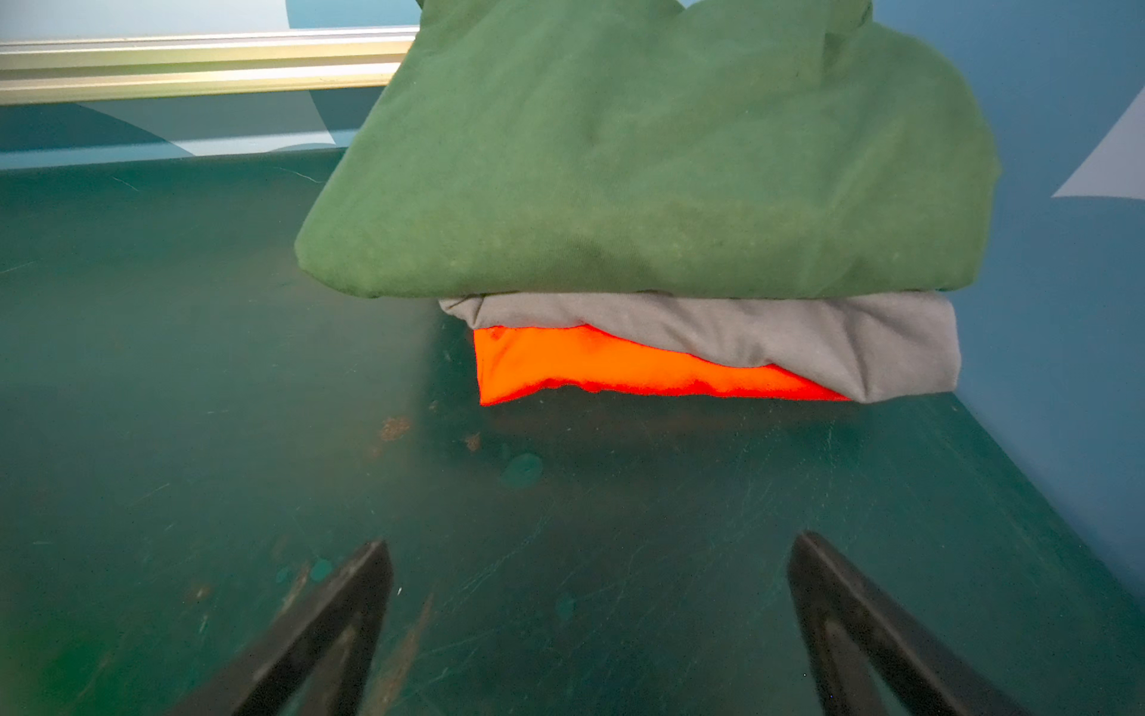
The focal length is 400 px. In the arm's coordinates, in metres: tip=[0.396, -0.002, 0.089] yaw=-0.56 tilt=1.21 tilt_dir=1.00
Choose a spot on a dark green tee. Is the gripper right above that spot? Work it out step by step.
Dark green tee: at (725, 147)
Going straight down, the gripper lands at: (563, 631)
Error right in the picture ~ 0.061 m
Error up in the picture ~ 0.132 m
Picture right, in the arm's axes = (cos(yaw), sin(yaw)) = (cos(-0.56), sin(-0.56)) = (0.847, -0.531)
Picture up, in the arm's axes = (-sin(yaw), cos(yaw)) = (0.531, 0.847)
Move = error right * picture right + error up * picture up = 0.061 * (0.847, -0.531) + 0.132 * (0.531, 0.847) = (0.122, 0.079) m
Target = tip + move = (0.396, -0.002) + (0.122, 0.079) = (0.518, 0.077) m
Length of the move = sqrt(0.122**2 + 0.079**2) = 0.145 m
Lined up (within 0.02 m)? 0.145 >= 0.02, so no
